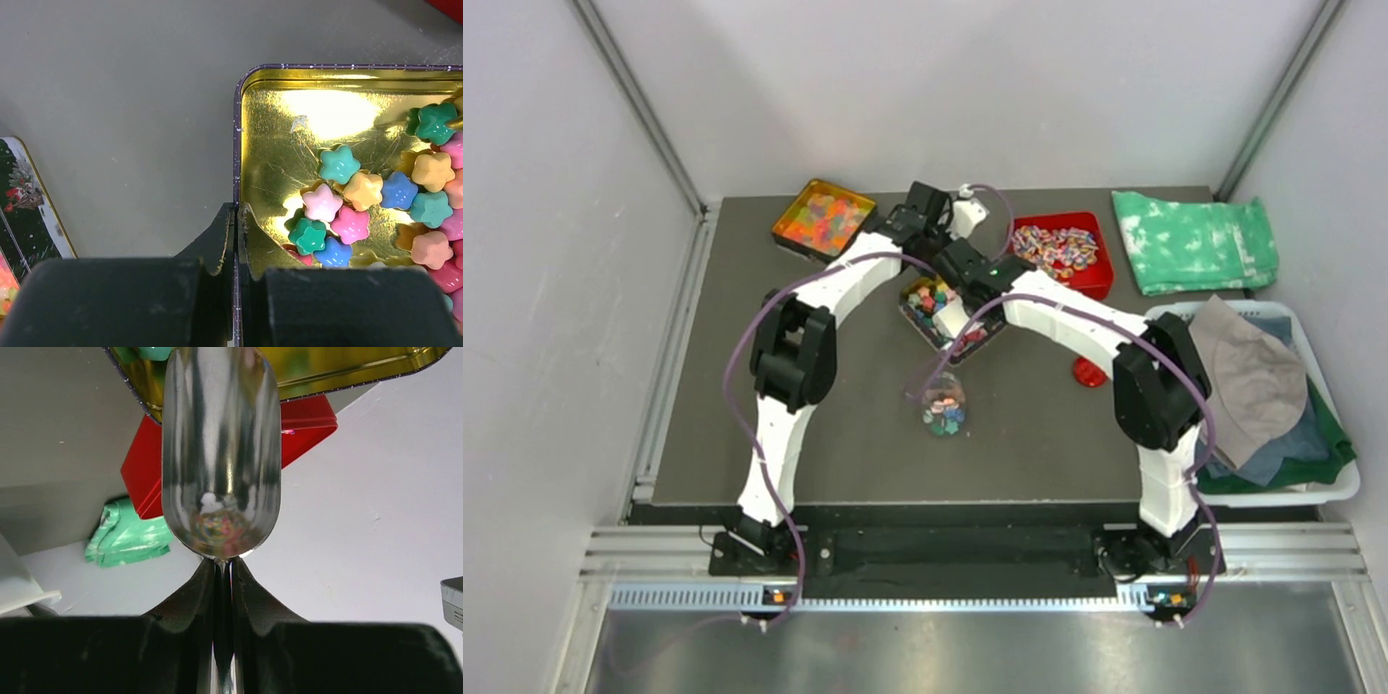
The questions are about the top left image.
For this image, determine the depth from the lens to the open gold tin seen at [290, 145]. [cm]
17.5 centimeters
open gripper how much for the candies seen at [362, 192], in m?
0.023 meters
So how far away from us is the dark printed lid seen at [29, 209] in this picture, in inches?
9.7 inches
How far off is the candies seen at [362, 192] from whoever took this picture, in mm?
169 millimeters
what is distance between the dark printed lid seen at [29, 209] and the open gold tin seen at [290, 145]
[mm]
231 millimeters
